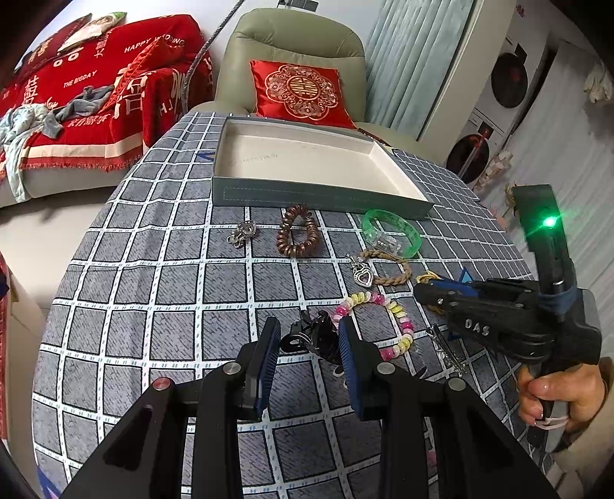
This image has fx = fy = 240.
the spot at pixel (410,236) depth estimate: 27.3 cm
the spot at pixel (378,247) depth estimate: 23.9 cm
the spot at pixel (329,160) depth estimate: 35.9 cm
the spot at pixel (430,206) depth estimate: 29.8 cm
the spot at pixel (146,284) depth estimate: 15.4 cm
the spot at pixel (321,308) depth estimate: 18.3 cm
